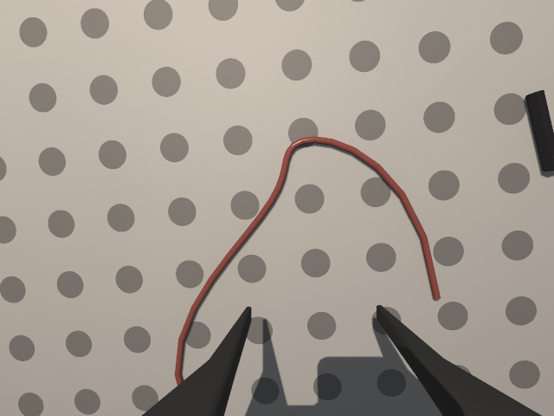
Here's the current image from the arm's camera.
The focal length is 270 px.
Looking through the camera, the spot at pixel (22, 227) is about 160 millimeters away.
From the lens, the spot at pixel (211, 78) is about 150 millimeters away.
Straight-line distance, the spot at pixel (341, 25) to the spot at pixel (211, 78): 76 millimeters.
